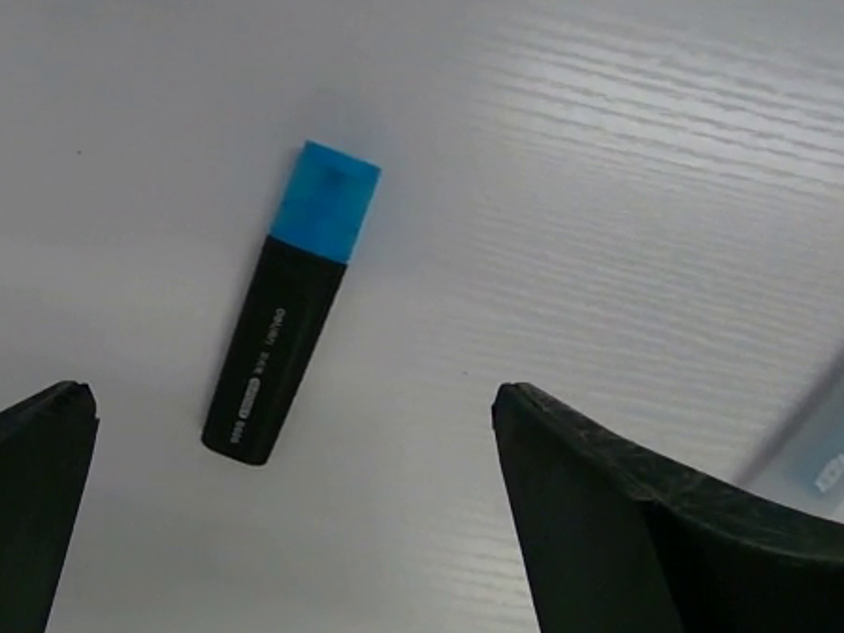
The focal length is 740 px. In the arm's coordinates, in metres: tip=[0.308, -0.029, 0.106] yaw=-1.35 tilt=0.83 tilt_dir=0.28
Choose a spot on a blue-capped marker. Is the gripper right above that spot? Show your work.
Blue-capped marker: at (321, 215)
Going straight down, the gripper lands at: (318, 349)
Gap right in the image ≈ 0.002 m
Gap up in the image ≈ 0.042 m
Image right, in the arm's axes = (cos(yaw), sin(yaw)) = (cos(-1.35), sin(-1.35)) = (0.219, -0.976)
Image up, in the arm's axes = (-sin(yaw), cos(yaw)) = (0.976, 0.219)
Move = gap right × image right + gap up × image up = 0.002 × (0.219, -0.976) + 0.042 × (0.976, 0.219) = (0.041, 0.007) m
New position = tip + move = (0.308, -0.029) + (0.041, 0.007) = (0.349, -0.022) m
Length of the move = √(0.041² + 0.007²) = 0.042 m
Lined up (within 0.02 m)? 0.042 ≥ 0.02, so no
